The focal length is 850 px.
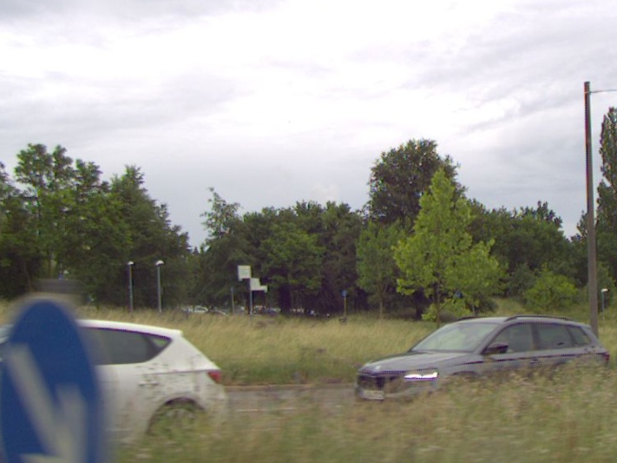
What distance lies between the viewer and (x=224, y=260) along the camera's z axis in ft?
243

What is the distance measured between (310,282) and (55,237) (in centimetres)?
2244

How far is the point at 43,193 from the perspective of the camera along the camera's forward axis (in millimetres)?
60148

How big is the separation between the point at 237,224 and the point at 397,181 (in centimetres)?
1589

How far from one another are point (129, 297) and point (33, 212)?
9.05 metres

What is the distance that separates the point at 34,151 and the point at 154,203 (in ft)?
35.7

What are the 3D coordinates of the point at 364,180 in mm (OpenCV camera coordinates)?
(4772, -4027, 71693)

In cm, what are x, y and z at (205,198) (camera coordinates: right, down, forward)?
(-882, -262, 7461)

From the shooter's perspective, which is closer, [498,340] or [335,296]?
[498,340]

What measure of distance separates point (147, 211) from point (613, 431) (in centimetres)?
6386

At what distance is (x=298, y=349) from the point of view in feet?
89.9

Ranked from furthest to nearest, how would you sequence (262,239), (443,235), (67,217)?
(262,239)
(67,217)
(443,235)

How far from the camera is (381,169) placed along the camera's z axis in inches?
2765

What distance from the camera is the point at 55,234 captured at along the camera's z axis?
5965 cm

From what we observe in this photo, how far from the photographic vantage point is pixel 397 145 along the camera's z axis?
233 feet

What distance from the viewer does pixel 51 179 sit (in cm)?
6260

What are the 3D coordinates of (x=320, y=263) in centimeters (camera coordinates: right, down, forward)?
(112, 286, 7732)

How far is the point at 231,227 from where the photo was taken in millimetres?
80466

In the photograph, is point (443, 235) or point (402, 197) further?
point (402, 197)

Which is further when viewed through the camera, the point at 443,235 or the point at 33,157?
the point at 33,157

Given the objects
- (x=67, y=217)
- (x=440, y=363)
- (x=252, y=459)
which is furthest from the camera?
(x=67, y=217)

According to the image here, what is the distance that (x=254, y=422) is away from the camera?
6.21 metres

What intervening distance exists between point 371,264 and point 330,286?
2060cm
